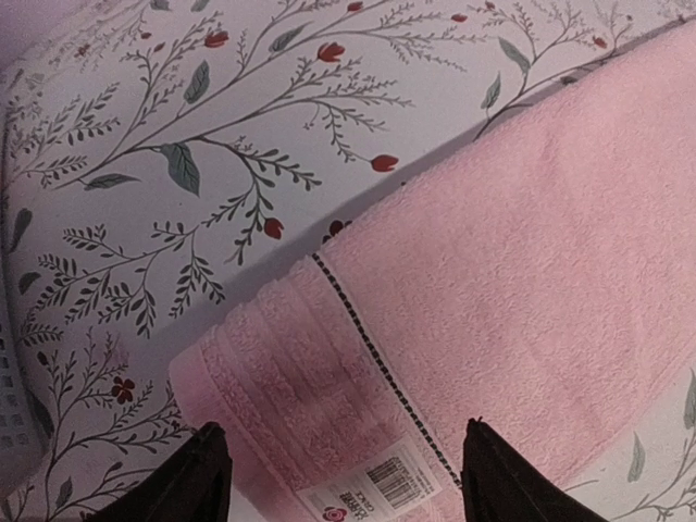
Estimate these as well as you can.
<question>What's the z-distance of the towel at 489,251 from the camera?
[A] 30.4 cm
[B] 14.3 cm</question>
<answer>B</answer>
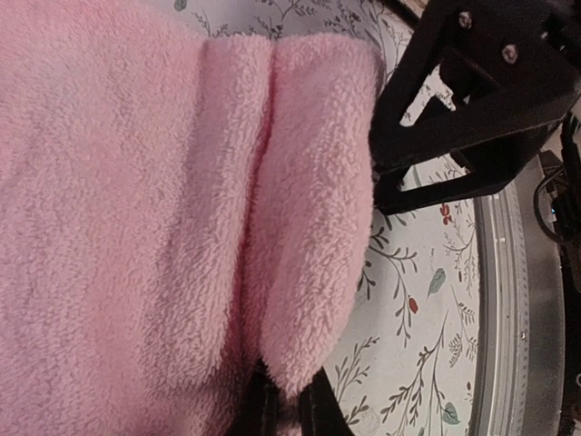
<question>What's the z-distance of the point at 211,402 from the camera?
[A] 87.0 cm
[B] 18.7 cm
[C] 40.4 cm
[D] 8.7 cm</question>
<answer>D</answer>
